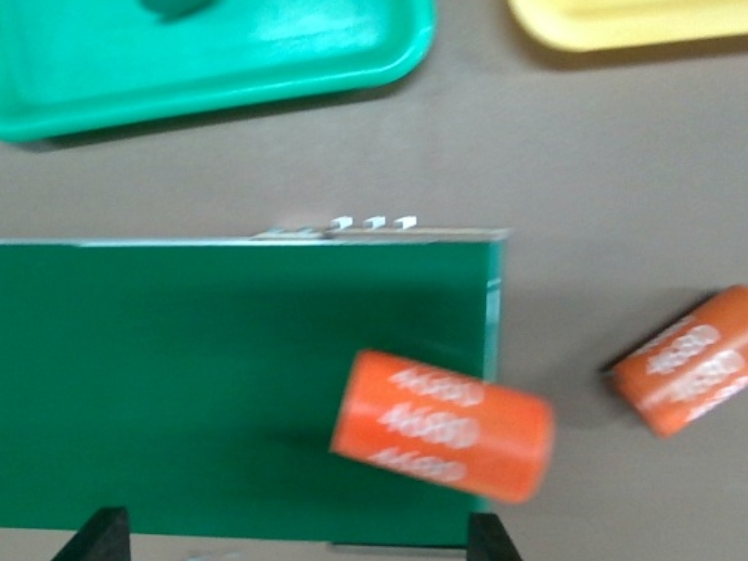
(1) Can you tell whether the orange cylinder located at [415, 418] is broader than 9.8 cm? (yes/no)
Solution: No.
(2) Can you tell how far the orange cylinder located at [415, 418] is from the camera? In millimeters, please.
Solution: Approximately 205 mm.
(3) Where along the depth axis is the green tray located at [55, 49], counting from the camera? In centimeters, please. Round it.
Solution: Approximately 32 cm.
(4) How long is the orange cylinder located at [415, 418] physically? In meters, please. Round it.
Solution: Approximately 0.08 m.
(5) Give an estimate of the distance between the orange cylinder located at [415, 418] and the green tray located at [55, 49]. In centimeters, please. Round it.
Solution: Approximately 28 cm.
